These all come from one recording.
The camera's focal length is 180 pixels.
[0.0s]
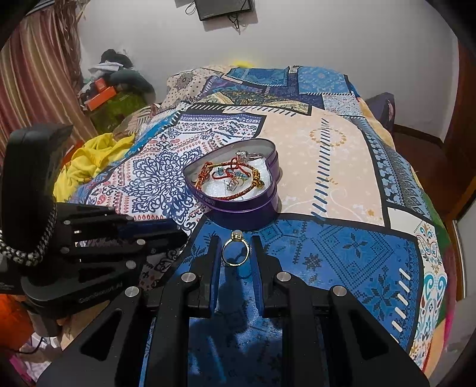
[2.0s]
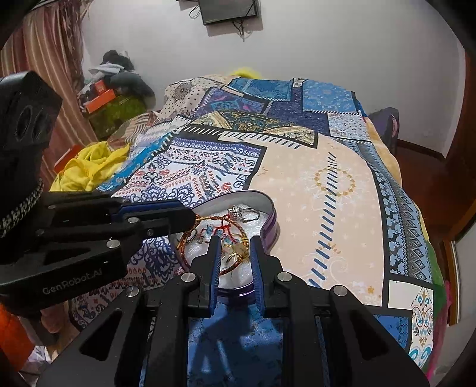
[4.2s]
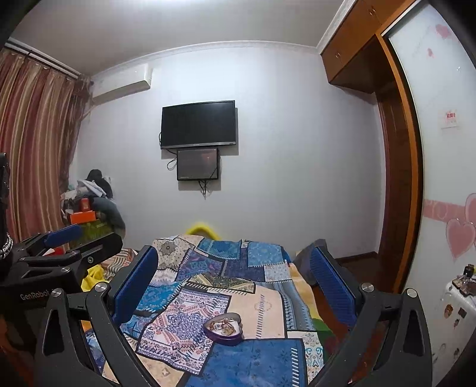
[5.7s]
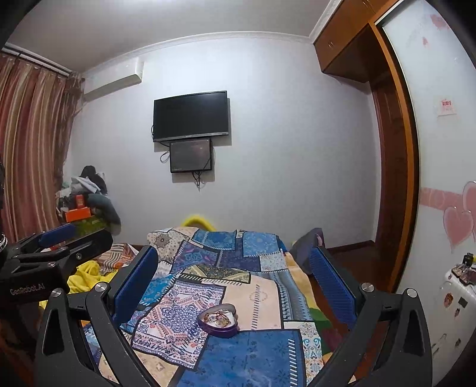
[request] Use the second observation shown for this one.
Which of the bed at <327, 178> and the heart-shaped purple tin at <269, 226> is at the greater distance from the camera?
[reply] The bed.
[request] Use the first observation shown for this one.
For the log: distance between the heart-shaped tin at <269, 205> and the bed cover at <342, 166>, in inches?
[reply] Approximately 4 inches.
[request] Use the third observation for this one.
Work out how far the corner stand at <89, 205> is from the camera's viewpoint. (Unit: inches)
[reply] Approximately 55 inches.
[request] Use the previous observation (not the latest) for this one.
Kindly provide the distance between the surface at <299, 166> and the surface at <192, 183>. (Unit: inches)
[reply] Approximately 41 inches.
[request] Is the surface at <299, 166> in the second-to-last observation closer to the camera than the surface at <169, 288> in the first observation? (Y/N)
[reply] N.
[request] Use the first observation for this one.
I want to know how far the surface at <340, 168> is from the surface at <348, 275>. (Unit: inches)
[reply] Approximately 5 inches.
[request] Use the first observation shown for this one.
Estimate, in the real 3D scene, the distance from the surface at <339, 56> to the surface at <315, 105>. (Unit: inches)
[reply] Approximately 38 inches.
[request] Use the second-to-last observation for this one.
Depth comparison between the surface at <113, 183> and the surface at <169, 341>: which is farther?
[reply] The surface at <113, 183>.
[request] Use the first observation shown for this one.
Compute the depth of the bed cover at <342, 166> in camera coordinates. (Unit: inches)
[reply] Approximately 7 inches.
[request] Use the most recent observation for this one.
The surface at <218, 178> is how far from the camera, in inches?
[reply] Approximately 67 inches.
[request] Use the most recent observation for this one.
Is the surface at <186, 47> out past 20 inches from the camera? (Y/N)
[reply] Y.
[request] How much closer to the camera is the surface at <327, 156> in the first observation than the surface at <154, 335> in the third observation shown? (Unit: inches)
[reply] 4 inches.
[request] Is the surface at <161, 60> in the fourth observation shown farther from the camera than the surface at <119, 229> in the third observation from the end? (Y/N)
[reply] Y.
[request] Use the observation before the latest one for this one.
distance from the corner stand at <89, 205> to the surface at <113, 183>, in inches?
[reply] Approximately 17 inches.
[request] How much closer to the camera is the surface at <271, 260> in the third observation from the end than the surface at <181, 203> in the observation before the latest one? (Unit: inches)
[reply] 65 inches.
